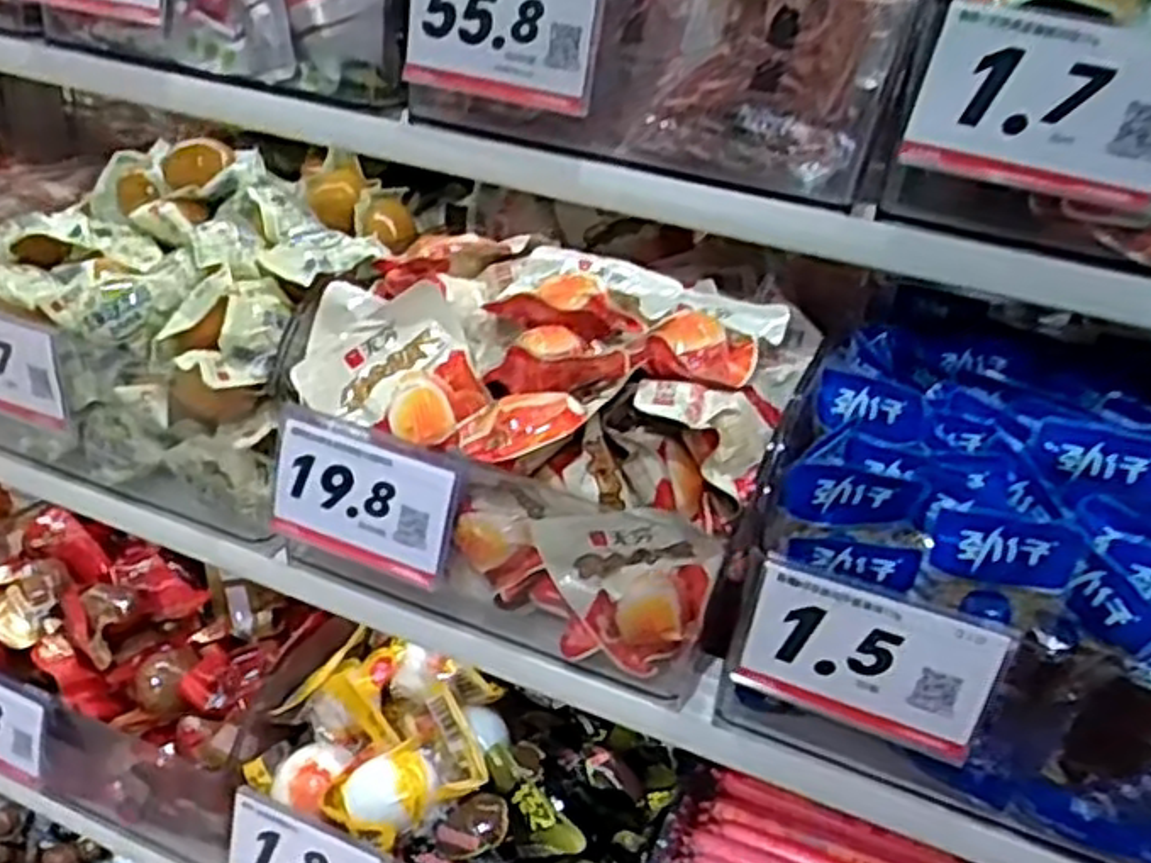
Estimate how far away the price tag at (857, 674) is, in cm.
43.2
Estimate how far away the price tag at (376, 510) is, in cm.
50.8
